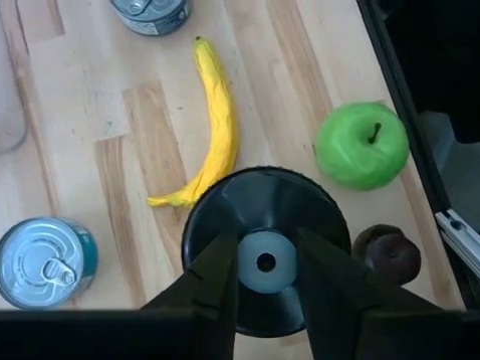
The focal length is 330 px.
In a left-right flipped copy of this picture, which side would the green apple seen at (364, 143) be on relative to the banana seen at (217, 132), left or right?
[a] left [b] right
[a]
One person says the banana seen at (217, 132) is left of the green apple seen at (364, 143) in the camera view; another says right. Which word did the correct person use: left or right?
[a] left [b] right
[a]
